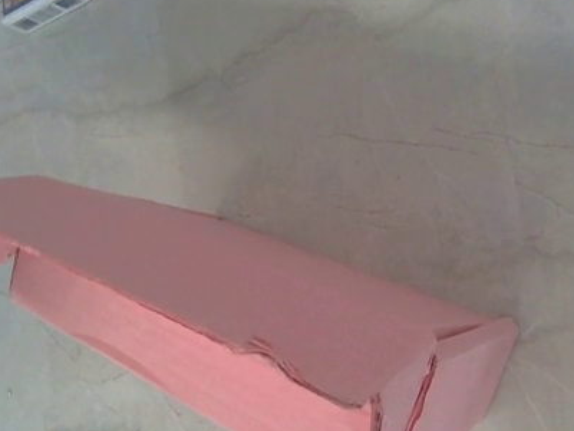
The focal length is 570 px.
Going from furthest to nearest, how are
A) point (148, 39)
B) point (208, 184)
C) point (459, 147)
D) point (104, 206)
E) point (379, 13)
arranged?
point (148, 39) → point (208, 184) → point (379, 13) → point (459, 147) → point (104, 206)

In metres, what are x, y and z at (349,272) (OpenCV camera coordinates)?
(0.026, 0.023, 0.229)

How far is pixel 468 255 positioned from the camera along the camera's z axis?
22.0cm

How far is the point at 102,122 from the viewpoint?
0.340m

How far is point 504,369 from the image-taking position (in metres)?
0.207

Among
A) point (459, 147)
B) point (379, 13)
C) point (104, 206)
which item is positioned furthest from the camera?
point (379, 13)

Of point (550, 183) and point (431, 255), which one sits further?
point (431, 255)

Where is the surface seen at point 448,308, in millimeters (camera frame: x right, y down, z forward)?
(60, 34, 203)

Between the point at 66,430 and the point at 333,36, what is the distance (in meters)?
0.264

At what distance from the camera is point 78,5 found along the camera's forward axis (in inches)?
14.15

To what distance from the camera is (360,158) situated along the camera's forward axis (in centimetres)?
25.1

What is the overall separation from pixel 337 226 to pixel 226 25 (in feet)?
0.407

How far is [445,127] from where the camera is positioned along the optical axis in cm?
23.2

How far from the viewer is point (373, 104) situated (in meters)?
0.251

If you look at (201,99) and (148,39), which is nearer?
(201,99)

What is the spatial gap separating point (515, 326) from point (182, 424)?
0.175 metres

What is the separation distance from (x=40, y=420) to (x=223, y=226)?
0.642 feet

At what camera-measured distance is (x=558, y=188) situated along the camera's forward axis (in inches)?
8.11

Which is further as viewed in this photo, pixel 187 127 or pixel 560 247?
pixel 187 127

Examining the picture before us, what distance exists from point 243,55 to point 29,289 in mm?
156

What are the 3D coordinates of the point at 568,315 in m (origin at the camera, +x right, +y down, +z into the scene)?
(0.104, 0.037, 0.198)

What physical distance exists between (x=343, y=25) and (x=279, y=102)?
0.151 feet

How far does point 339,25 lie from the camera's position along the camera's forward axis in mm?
265
